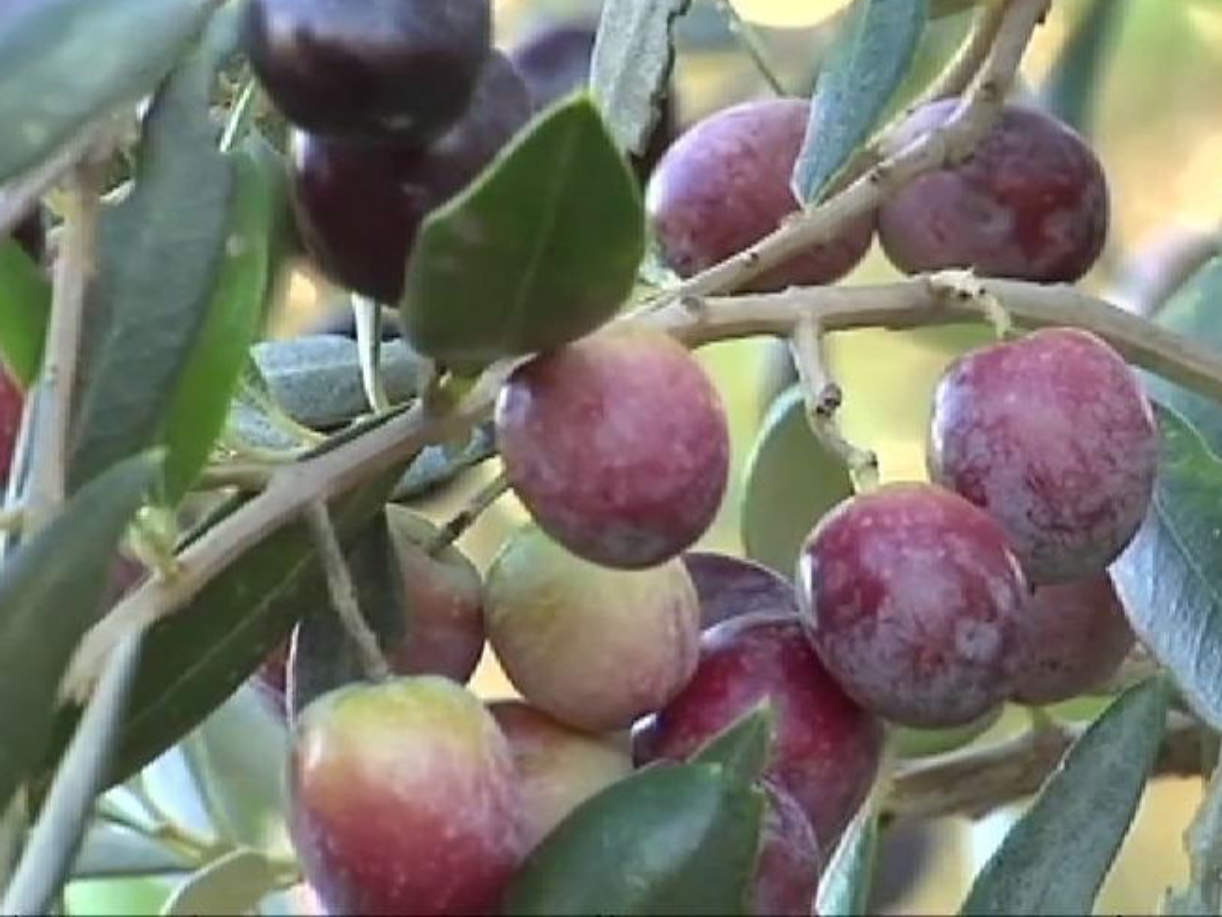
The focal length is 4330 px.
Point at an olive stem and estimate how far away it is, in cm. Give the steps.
Location: (60, 360)
Opposite edges: (36, 529), (83, 188)
Apparent size = √((83 - 36)² + (529 - 188)²) = 344 px
Real size ≈ 2.6 cm
Distance from the camera = focal length · real size / apparent size = 4330 · 2.6 / 344 = 32.7 cm
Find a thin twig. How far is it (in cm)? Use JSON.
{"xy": [692, 330], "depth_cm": 36.7}
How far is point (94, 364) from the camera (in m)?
0.33
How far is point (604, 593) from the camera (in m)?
0.35
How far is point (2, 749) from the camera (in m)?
0.30
